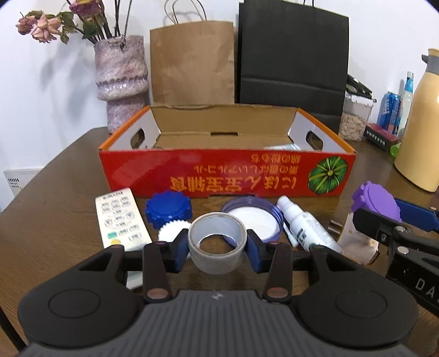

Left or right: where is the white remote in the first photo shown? left
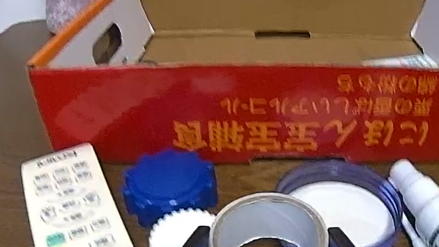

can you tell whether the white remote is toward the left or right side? left
